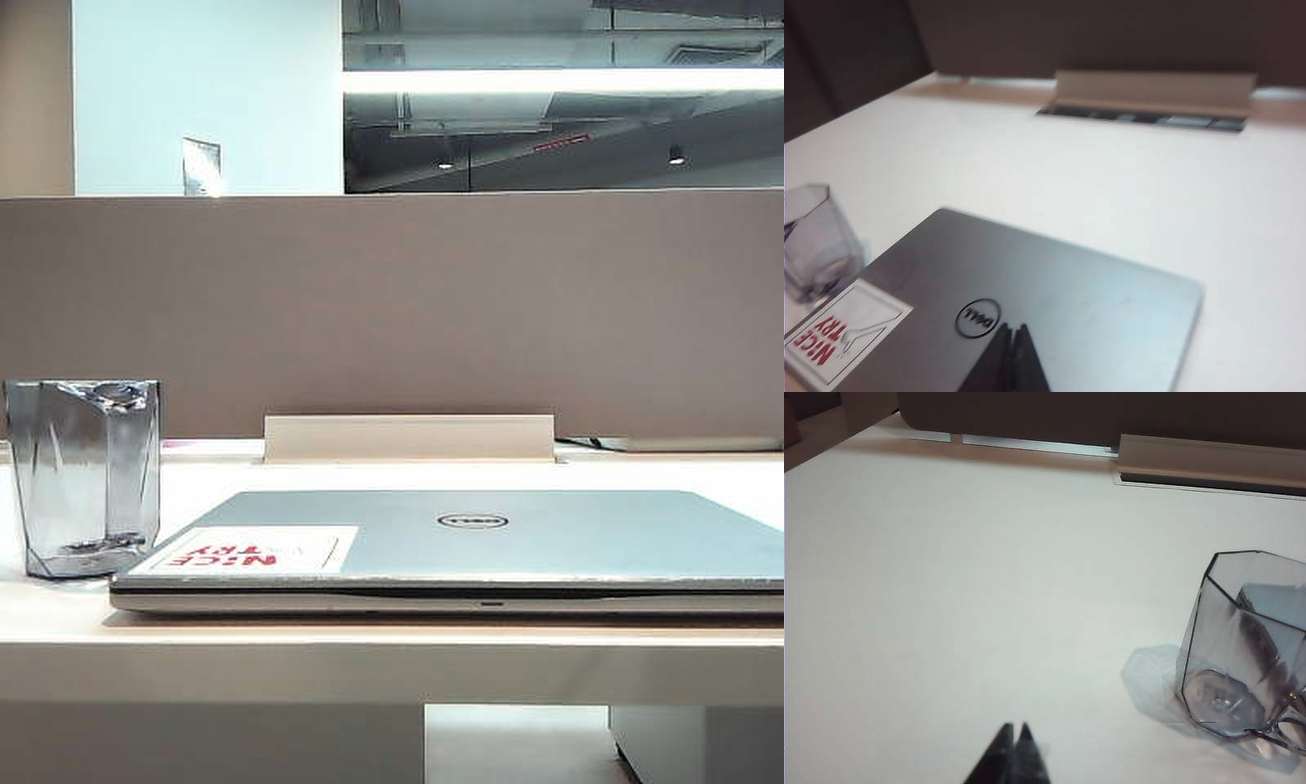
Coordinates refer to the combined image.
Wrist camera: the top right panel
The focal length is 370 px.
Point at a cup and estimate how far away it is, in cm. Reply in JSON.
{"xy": [816, 240], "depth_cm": 37.0}
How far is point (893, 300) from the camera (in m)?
0.358
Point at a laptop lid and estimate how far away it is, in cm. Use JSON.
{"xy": [1054, 287], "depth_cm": 33.8}
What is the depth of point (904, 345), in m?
0.314
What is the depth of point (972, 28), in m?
0.862
